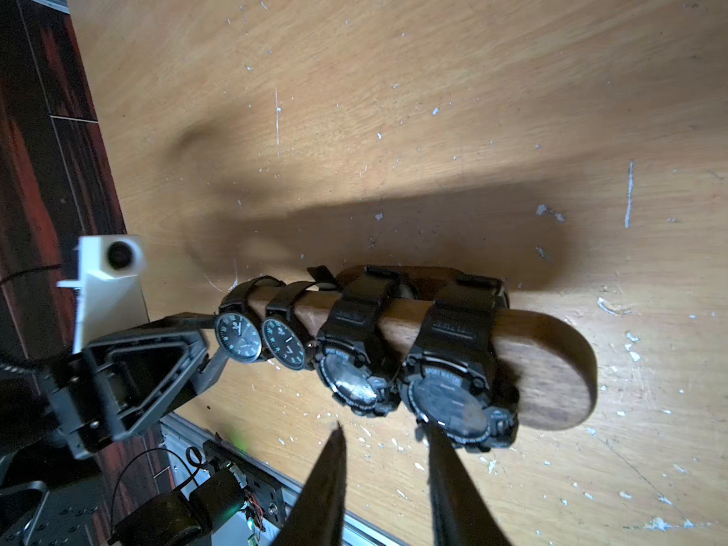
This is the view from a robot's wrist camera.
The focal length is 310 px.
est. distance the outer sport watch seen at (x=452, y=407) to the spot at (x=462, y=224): 12.0 centimeters
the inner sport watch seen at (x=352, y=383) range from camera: 16.2 centimeters
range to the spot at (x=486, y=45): 17.7 centimeters
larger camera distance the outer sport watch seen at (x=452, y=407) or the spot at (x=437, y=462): the outer sport watch seen at (x=452, y=407)
